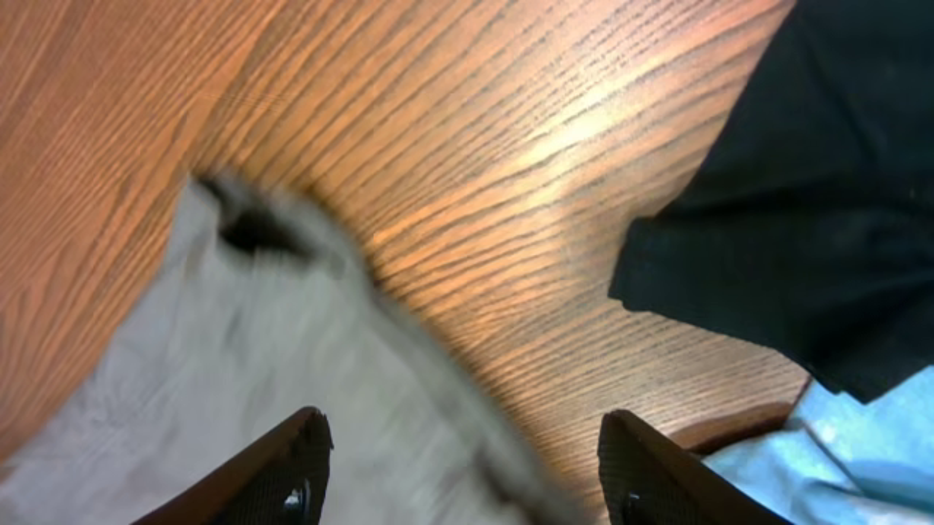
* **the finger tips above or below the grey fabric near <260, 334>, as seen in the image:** below
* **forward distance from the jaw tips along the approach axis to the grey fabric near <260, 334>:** 175 mm
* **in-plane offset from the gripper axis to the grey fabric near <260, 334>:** left: 127 mm / down: 93 mm
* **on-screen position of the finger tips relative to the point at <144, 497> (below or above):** above
